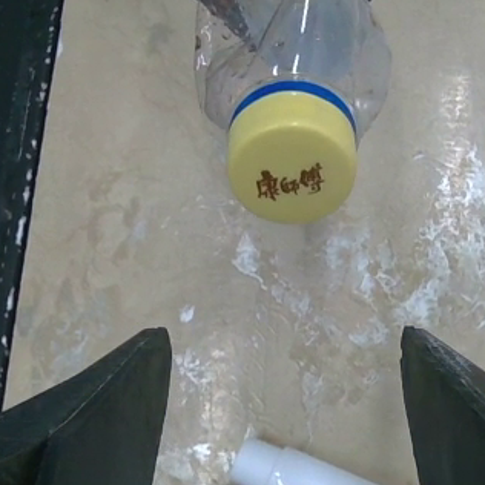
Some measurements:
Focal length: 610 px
1. Hey, how wide's the yellow cap @ (293, 134)? [millimetres]
The real width of the yellow cap @ (293, 134) is roughly 27 mm.
2. What distance separates the yellow cap @ (293, 134) from the camera? [millimetres]
The depth of the yellow cap @ (293, 134) is 127 mm.
